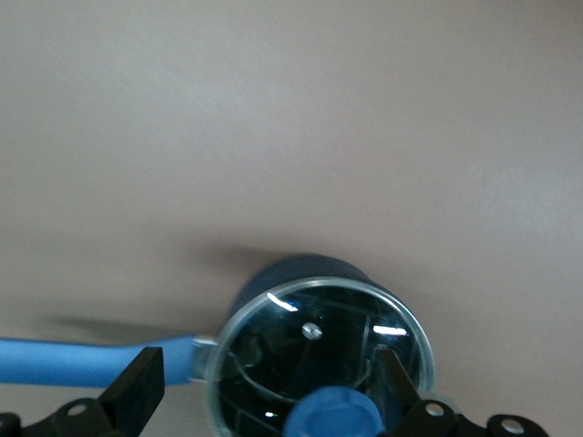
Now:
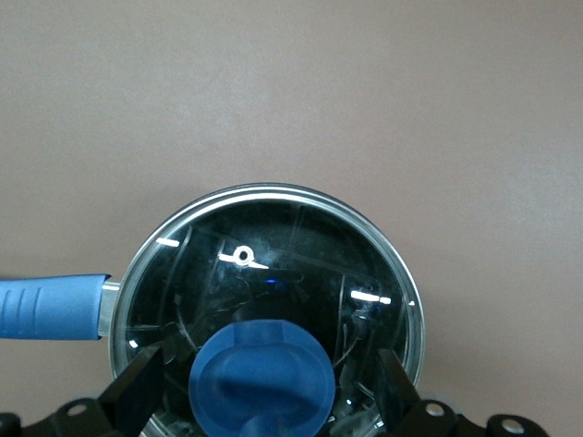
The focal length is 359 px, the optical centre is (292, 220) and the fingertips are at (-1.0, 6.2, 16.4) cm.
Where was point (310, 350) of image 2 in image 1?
[368, 408]
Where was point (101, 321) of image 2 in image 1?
[192, 369]
